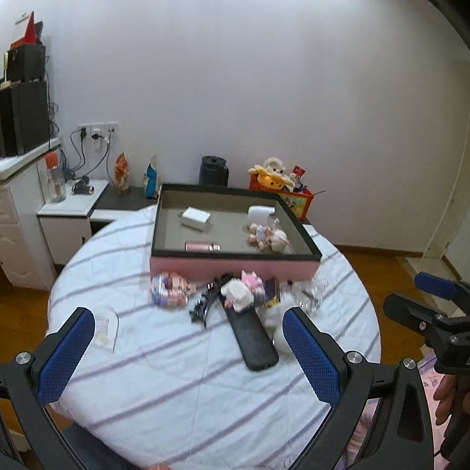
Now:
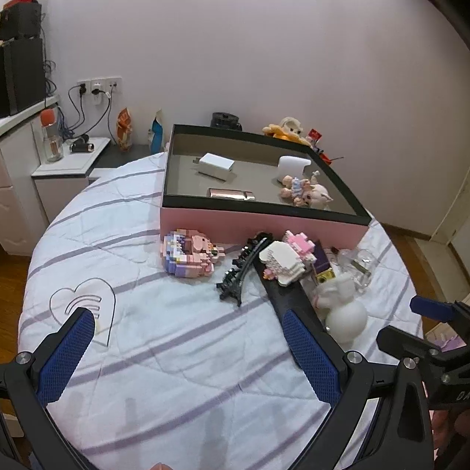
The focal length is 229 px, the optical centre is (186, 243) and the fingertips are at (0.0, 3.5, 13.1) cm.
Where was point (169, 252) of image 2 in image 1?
[155, 289]
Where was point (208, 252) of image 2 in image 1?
[183, 289]
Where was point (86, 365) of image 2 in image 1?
[97, 363]
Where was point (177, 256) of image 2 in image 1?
[161, 291]
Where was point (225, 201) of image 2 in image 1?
[197, 253]
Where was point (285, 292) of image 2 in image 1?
[240, 316]
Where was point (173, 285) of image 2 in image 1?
[158, 311]
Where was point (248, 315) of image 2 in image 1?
[212, 333]
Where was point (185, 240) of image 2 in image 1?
[167, 280]
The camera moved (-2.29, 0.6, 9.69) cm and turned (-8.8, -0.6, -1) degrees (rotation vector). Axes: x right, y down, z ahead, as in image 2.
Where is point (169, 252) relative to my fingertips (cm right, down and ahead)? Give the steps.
Same point in image 1: (155, 289)
Lens distortion: small
With the camera's turn undone = (155, 289) rotated by (8.8, 0.6, 1) degrees = (158, 253)
Parallax in x = 158 − 169 = -11 px
Pixels from centre = 158 − 186 = -28 px
Depth = (focal length × move right − pixels from centre × move ahead) / parallax = (229 × (-2.29) − (-28) × 9.69) / (-11) = (-524.41 − (-271.32)) / (-11) = -253.09 / (-11) = 23.0 cm
Right of the camera = (x − centre x) × depth / focal length = (169 − 186) × 23.0 / 229 = -1.7 cm
Down from the camera = (y − centre y) × depth / focal length = (252 − 243) × 23.0 / 229 = 0.9 cm
Offset = (right, down, depth) − fingertips = (-1.7, 0.9, 23.0) − (0.0, 3.5, 13.1) = (-1.7, -2.6, 9.9) cm
Between the fingers? no
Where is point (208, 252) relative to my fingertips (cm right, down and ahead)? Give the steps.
Same point in image 1: (183, 289)
Lens distortion: small
With the camera's turn undone = (183, 289) rotated by (8.8, 0.6, 1) degrees = (185, 253)
Parallax in x = 185 − 208 = -23 px
Pixels from centre = 185 − 186 = -1 px
Depth = (focal length × move right − pixels from centre × move ahead) / parallax = (229 × (-2.29) − (-1) × 9.69) / (-23) = (-524.41 − (-9.69)) / (-23) = -514.72 / (-23) = 22.4 cm
Right of the camera = (x − centre x) × depth / focal length = (208 − 186) × 22.4 / 229 = 2.2 cm
Down from the camera = (y − centre y) × depth / focal length = (252 − 243) × 22.4 / 229 = 0.9 cm
Offset = (right, down, depth) − fingertips = (2.2, 0.9, 22.4) − (0.0, 3.5, 13.1) = (2.2, -2.6, 9.3) cm
Between the fingers? no
